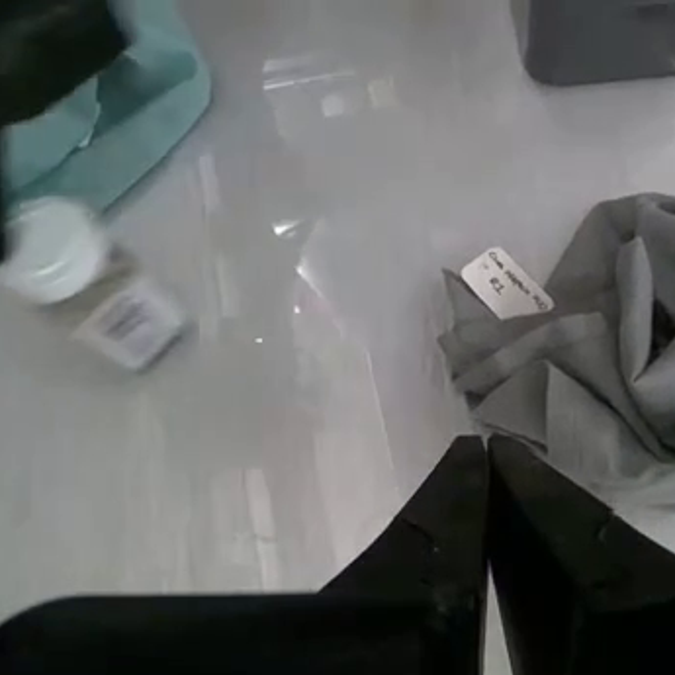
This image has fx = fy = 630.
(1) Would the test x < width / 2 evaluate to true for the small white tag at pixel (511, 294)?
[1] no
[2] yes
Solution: 1
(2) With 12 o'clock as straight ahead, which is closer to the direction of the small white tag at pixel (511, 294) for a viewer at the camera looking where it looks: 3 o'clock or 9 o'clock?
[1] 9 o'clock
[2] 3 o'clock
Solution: 2
